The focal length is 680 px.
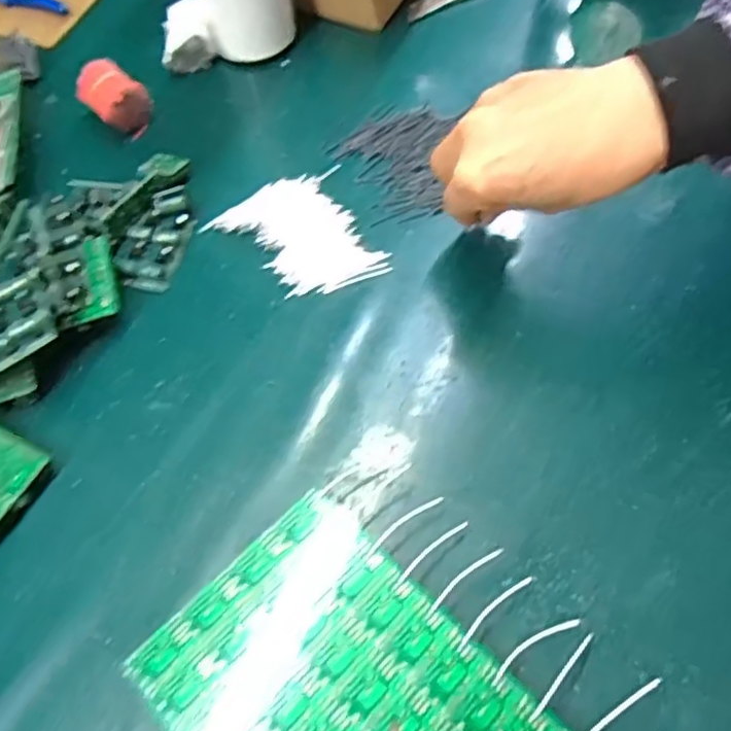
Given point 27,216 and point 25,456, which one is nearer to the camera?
point 25,456

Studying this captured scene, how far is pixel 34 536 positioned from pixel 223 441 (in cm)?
10.7

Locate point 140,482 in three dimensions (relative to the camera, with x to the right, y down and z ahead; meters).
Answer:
(-0.119, 0.062, 0.355)

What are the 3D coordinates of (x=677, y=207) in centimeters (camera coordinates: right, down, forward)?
(19.0, -9.6, 41.9)

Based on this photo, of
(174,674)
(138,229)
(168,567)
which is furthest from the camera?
(138,229)

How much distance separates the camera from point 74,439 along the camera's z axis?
0.371 m

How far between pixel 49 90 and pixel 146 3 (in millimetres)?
131

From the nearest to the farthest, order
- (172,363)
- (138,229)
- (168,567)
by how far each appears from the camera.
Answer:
1. (168,567)
2. (172,363)
3. (138,229)

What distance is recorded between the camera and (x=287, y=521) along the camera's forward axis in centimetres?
32.9

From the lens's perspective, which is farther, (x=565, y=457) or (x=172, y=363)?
(x=172, y=363)

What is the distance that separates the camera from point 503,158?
12.60 inches

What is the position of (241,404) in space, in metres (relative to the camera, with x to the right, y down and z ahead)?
(-0.070, 0.022, 0.378)

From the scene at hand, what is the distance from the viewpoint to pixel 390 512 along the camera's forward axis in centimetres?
33.4

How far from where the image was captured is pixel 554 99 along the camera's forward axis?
313 millimetres

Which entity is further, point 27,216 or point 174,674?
point 27,216

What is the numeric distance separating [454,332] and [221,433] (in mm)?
144

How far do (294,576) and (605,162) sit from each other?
9.35 inches

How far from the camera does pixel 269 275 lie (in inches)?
16.66

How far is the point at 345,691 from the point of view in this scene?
288mm

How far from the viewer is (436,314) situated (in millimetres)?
399

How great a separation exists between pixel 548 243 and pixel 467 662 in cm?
26.0

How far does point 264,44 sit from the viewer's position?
1.772ft

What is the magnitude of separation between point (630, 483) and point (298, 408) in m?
0.175
